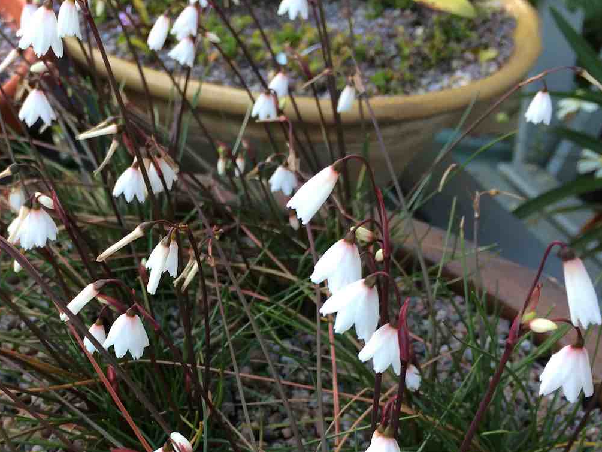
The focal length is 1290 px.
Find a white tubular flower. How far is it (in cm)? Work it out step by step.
Pixel: (580, 292)
Edge pixels: (568, 250), (589, 327)
Apparent size = √((589 − 568)² + (327 − 250)²) = 80 px
Real size ≈ 1.7 cm
Distance from the camera = focal length × real size / apparent size = 1290 × 1.7 / 80 = 27.4 cm
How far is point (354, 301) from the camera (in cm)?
28.5
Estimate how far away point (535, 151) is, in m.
0.650
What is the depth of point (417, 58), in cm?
53.0
